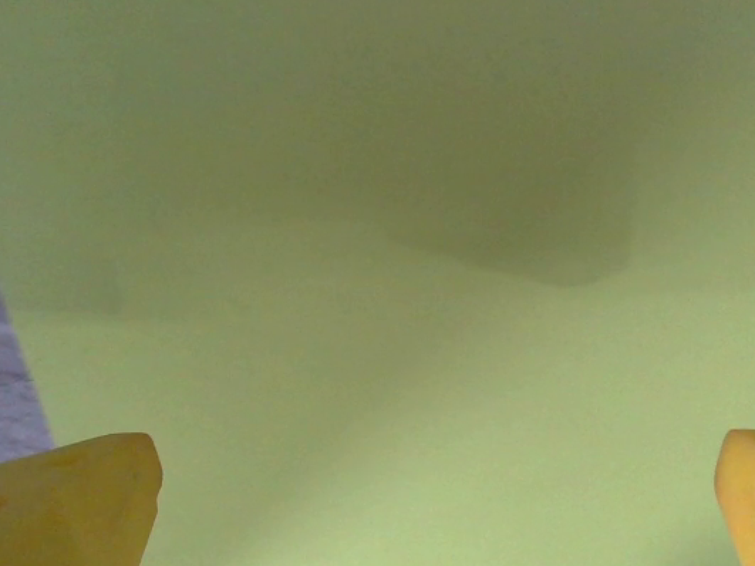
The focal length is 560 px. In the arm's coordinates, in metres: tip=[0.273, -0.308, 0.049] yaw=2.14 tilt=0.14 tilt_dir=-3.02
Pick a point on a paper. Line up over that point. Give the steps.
Paper: at (421, 225)
Spot straight below the gripper: (426, 367)
Error right in the picture ≈ -0.001 m
Error up in the picture ≈ 0.032 m
Picture right, in the arm's axes = (cos(yaw), sin(yaw)) = (cos(2.14), sin(2.14)) = (-0.539, 0.842)
Picture up, in the arm's axes = (-sin(yaw), cos(yaw)) = (-0.842, -0.539)
Move = error right × picture right + error up × picture up = -0.001 × (-0.539, 0.842) + 0.032 × (-0.842, -0.539) = (-0.026, -0.018) m
Goal = tip + move = (0.273, -0.308) + (-0.026, -0.018) = (0.247, -0.326) m
Length of the move = √((-0.026)² + (-0.018)²) = 0.032 m
Already lined up (within 0.02 m)? 0.032 ≥ 0.02, so no
